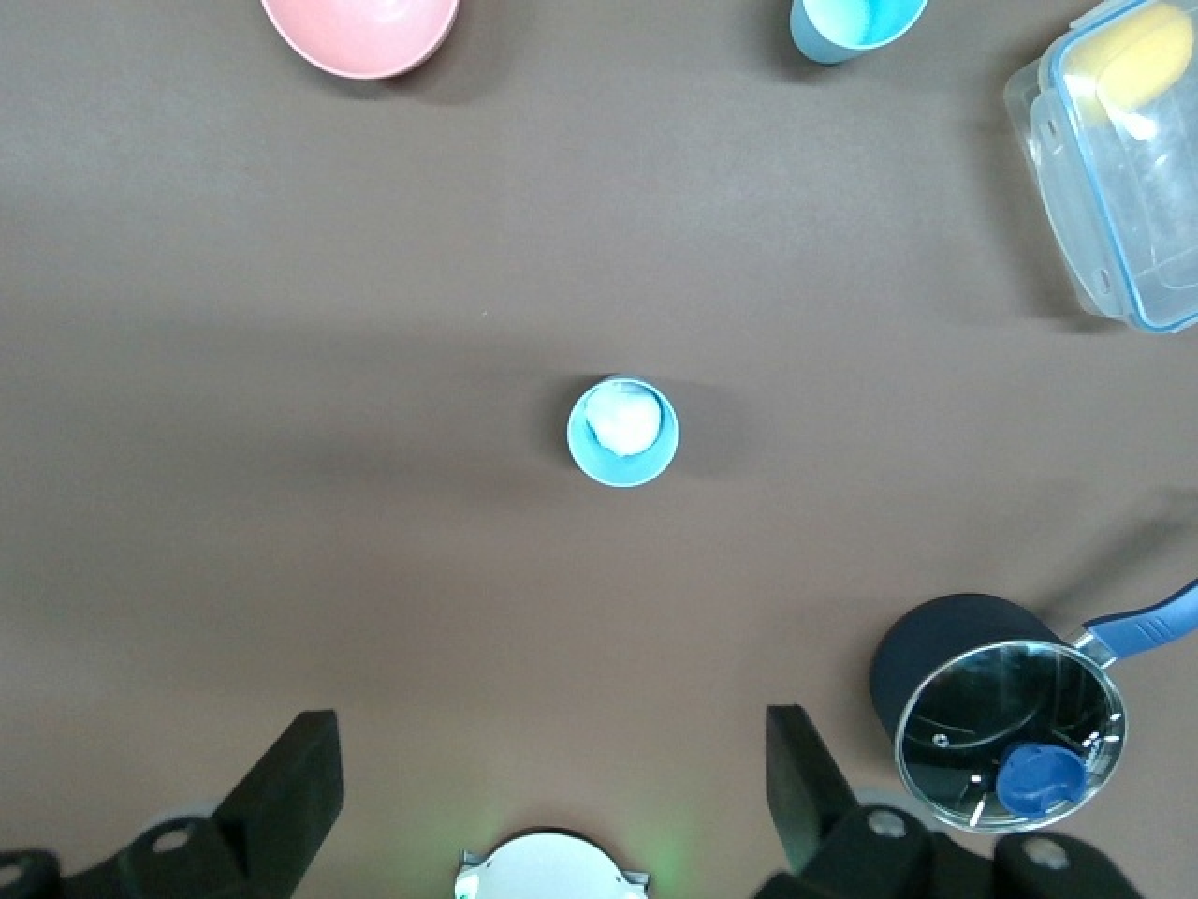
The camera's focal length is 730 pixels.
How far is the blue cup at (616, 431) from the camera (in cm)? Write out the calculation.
Real size ≈ 8.3 cm
Edge pixels: (568, 431), (678, 431)
Apparent size = 678 − 568 = 110 px
Distance from the camera = focal length × real size ÷ apparent size = 730 × 8.3 ÷ 110 = 55.1 cm
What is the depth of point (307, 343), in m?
0.572
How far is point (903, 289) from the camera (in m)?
0.540
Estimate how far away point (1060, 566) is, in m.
0.594
